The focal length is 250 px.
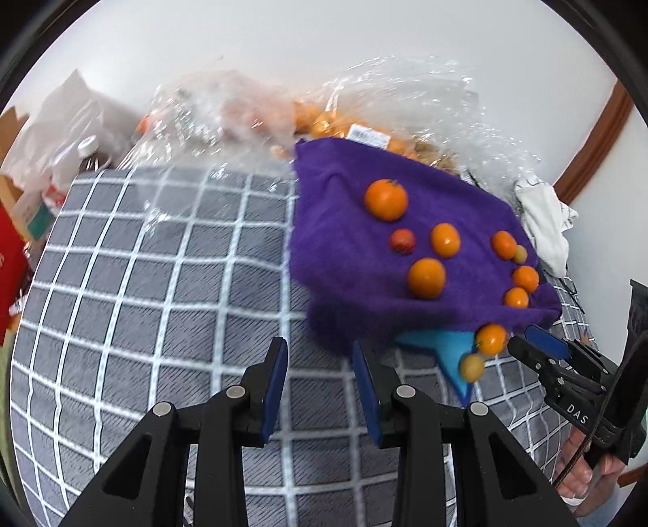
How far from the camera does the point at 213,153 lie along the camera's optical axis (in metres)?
0.21

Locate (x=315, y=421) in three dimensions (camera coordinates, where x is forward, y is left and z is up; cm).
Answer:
(13.5, 0.3, -8.6)

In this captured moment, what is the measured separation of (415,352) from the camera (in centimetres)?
18.1

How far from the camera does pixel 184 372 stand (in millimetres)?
130

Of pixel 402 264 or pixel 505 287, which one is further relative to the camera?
pixel 505 287

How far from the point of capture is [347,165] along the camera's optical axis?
0.24 meters

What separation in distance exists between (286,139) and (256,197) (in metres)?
0.09

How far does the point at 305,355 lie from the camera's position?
0.16 meters

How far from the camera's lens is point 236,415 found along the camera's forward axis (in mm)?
68

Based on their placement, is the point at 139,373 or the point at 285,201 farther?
the point at 285,201

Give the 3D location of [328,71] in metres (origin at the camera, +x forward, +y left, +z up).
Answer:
(0.278, -0.013, 0.319)

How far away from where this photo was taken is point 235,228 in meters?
0.19

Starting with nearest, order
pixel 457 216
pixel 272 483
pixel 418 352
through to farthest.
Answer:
pixel 272 483 < pixel 418 352 < pixel 457 216

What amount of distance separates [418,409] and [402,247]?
168 mm

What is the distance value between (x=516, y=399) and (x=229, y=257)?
1.005 feet

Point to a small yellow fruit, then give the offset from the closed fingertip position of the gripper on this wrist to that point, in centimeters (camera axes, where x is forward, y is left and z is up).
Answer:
(472, 367), offset (3.7, -12.5, -3.6)

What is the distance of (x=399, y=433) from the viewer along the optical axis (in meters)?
0.06

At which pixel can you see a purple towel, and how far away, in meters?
[348,227], 0.185 meters

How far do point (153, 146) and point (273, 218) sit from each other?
0.15 meters
